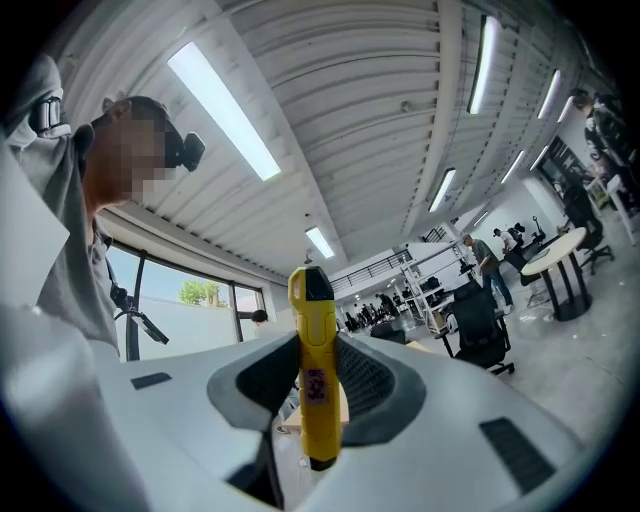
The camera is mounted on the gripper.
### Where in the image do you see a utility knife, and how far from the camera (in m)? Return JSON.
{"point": [312, 380], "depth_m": 0.08}

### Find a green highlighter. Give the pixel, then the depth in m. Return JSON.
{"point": null, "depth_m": null}

